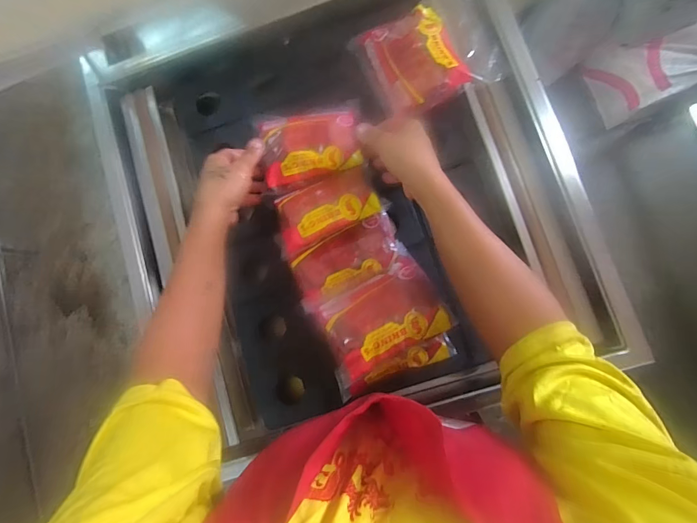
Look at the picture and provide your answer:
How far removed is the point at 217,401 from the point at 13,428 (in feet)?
4.48

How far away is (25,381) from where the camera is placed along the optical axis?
4.352 feet

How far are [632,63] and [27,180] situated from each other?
2136mm

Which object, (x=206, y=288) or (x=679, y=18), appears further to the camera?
(x=679, y=18)

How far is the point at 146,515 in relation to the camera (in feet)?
0.72

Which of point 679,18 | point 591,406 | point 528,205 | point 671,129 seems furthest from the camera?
point 671,129

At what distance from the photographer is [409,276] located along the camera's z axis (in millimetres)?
430

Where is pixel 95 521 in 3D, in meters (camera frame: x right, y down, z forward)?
(-0.140, 0.143, 0.206)

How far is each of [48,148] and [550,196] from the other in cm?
179.9

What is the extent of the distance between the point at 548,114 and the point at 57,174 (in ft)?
5.59

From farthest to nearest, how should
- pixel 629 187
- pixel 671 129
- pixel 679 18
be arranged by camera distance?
pixel 629 187, pixel 671 129, pixel 679 18

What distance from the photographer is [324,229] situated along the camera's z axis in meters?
0.44

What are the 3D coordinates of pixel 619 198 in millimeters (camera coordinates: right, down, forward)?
(985, -231, 1364)

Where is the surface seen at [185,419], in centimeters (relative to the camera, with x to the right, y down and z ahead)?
(-13.5, 13.0, 30.9)

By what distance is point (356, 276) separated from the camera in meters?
0.45

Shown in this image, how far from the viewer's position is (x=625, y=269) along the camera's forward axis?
1.36 meters

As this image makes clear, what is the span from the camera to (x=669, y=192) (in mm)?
1225

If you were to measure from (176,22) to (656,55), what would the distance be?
1.26m

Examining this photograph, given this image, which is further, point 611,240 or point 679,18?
point 611,240

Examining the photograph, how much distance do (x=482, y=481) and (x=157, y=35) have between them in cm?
62.3

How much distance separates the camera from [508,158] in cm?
47.3

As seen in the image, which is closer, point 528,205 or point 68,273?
point 528,205

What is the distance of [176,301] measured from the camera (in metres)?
0.36
